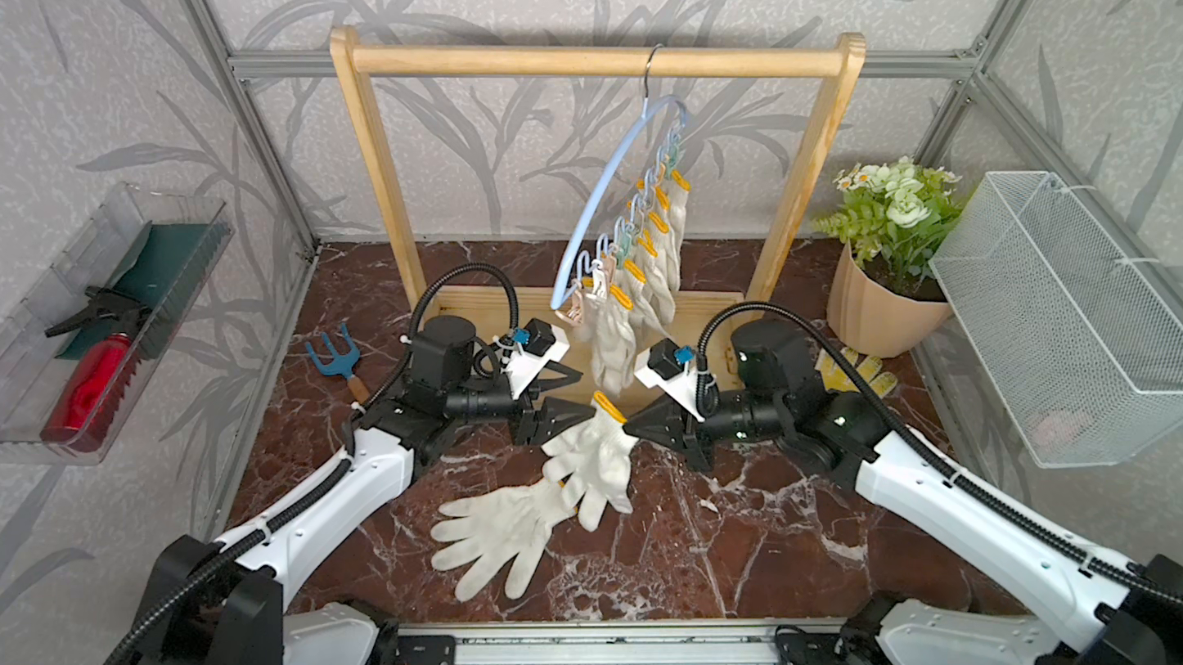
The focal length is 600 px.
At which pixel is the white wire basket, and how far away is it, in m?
(1078, 349), 0.648 m
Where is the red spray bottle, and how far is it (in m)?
(87, 407), 0.574 m
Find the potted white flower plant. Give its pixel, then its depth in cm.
(884, 298), 90.9 cm
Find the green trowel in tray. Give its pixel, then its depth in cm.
(163, 248), 78.6 cm
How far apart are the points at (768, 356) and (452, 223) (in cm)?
82.1
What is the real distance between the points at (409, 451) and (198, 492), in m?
0.55
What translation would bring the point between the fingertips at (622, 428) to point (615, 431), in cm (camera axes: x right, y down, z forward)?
-0.7, 0.6, 0.9
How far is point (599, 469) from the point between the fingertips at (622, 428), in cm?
7.5
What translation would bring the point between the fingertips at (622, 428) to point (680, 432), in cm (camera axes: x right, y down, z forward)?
5.9, -0.7, -5.3
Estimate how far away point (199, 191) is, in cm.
92.7
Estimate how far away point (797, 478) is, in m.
0.92
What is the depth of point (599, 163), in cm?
113.8
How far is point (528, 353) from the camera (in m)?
0.67
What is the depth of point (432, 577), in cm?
82.4
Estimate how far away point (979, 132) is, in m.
1.00
